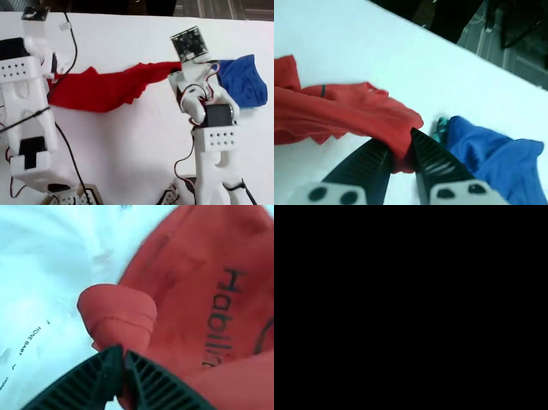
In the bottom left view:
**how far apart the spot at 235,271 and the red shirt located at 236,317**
approximately 1.4 inches

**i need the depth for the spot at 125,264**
approximately 10.6 inches

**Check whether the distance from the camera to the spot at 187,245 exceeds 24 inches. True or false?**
false

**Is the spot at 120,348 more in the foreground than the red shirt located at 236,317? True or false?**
true

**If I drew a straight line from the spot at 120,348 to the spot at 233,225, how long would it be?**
approximately 6.6 inches

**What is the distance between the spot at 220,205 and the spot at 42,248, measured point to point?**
approximately 5.5 inches

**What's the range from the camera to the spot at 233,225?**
approximately 10.3 inches

